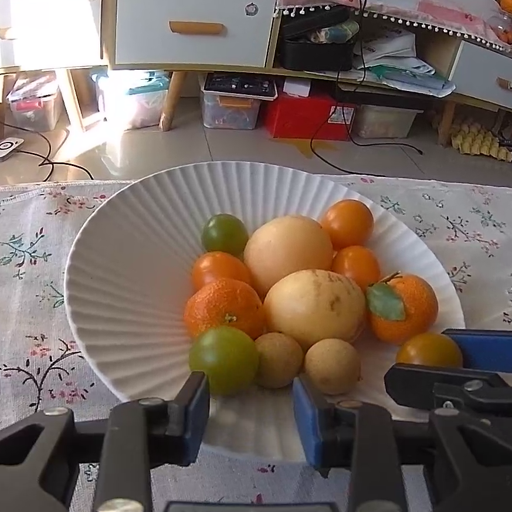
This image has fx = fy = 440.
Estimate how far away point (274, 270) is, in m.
0.230
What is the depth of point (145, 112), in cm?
105.2
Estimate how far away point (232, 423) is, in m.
0.166
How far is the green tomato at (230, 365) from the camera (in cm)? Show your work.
Actual span ≈ 2.9 cm
Opposite edges: (203, 333), (248, 385)
Span in pixels = sqrt((248 - 203)^2 + (385 - 333)^2) = 69 px
Depth = focal length * actual span / span in pixels = 440 * 2.9 / 69 = 18.5 cm
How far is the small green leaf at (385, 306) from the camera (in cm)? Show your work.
Actual span ≈ 1.9 cm
Opposite edges: (380, 282), (389, 320)
Span in pixels = sqrt((389 - 380)^2 + (320 - 282)^2) = 39 px
Depth = focal length * actual span / span in pixels = 440 * 1.9 / 39 = 21.4 cm
